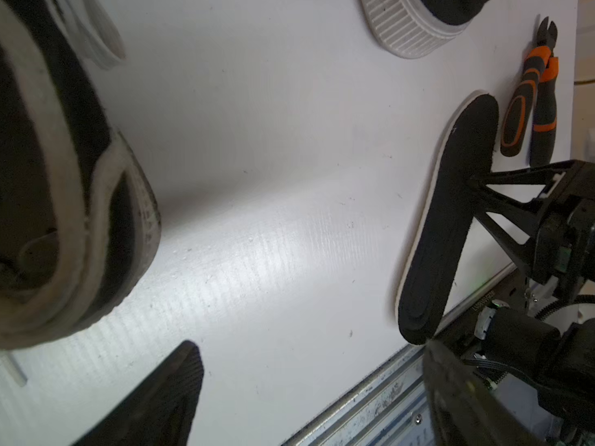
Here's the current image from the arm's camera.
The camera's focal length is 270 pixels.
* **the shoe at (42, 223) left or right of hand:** left
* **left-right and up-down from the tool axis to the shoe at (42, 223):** left 0.109 meters, up 0.031 meters
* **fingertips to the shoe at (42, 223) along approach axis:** 0.032 meters
